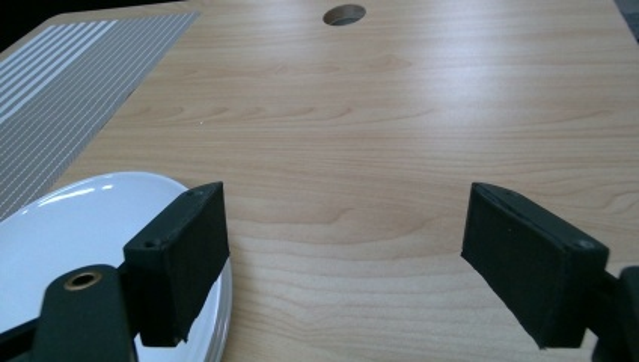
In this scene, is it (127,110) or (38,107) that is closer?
(127,110)

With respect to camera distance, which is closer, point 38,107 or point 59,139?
point 59,139

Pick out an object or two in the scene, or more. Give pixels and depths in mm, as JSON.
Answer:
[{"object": "plate", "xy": [76, 227], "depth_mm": 230}]

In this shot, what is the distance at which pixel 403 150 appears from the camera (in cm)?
23.8

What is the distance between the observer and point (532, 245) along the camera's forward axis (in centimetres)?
7.1

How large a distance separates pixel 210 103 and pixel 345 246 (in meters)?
0.206

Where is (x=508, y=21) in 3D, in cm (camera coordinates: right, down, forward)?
(18.0, -15.1, 30.7)

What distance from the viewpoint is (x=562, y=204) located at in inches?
7.53

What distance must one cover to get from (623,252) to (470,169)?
8.7cm

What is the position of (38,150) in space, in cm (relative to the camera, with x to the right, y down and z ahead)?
(-28.2, -3.2, 32.8)

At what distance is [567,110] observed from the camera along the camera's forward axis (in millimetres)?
232

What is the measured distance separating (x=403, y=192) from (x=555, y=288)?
151 mm

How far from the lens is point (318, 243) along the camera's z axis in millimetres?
205

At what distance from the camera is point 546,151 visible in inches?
8.45

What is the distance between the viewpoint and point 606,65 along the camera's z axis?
25.0cm

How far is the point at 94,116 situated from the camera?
344 millimetres

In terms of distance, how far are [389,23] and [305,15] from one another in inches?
4.17

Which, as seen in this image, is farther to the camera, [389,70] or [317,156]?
[389,70]
